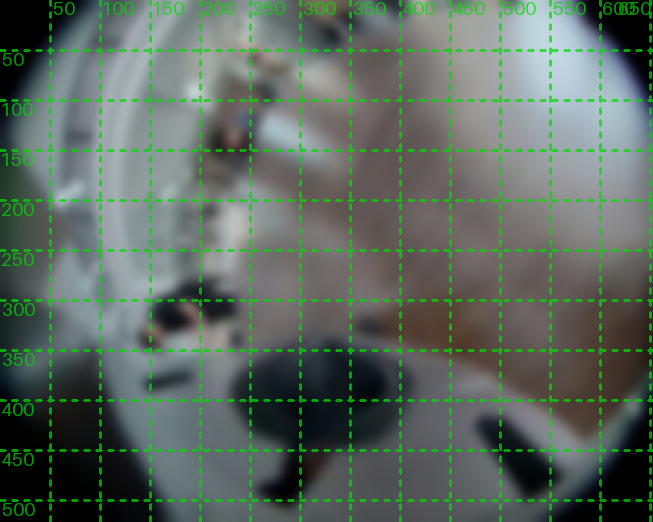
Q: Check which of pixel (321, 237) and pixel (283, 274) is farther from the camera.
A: Pixel (283, 274).
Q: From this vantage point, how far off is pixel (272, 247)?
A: 11.0 inches.
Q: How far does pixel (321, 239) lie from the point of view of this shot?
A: 7.2 inches.
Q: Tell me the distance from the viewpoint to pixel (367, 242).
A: 5.4 inches.
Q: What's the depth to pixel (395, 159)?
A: 4.7 inches.
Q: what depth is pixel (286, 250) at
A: 9.5 inches.
